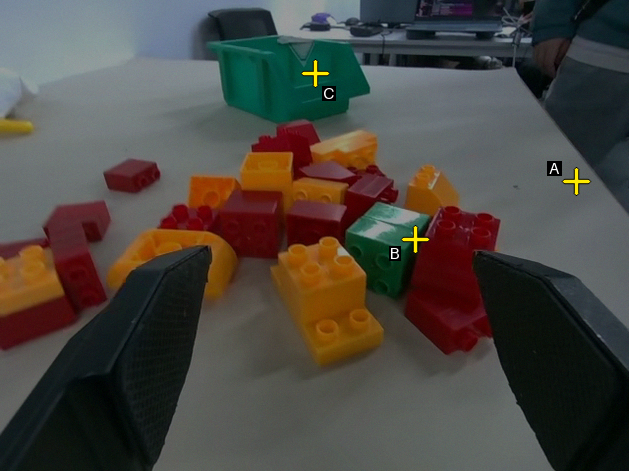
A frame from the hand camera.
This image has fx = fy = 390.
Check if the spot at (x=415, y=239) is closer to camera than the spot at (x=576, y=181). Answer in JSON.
{"answer": true}

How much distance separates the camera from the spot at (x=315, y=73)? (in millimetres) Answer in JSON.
{"answer_mm": 494}

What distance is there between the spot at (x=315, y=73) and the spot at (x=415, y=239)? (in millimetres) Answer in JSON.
{"answer_mm": 378}

